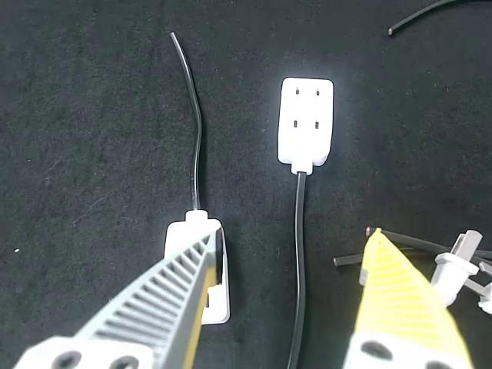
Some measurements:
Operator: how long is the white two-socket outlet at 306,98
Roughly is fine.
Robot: about 0.05 metres
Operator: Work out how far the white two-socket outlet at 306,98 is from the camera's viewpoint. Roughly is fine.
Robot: about 0.20 metres
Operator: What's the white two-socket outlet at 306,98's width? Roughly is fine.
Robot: about 0.03 metres
